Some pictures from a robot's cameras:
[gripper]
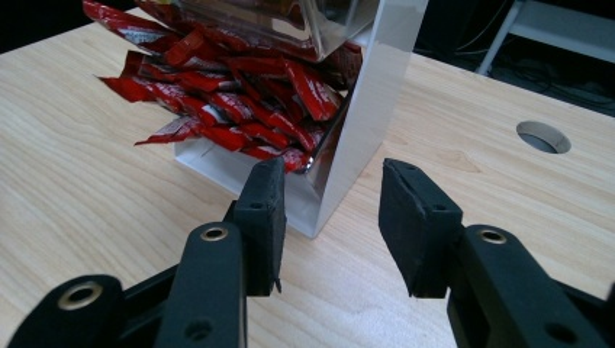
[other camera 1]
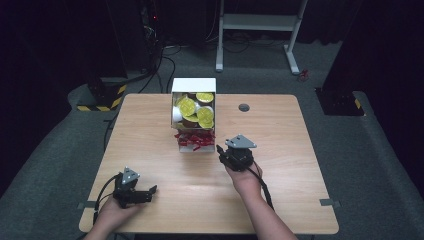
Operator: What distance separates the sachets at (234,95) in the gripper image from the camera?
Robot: Around 165 mm.
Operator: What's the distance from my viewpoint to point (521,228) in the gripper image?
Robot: Around 237 mm.
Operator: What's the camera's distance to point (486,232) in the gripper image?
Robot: Around 70 mm.
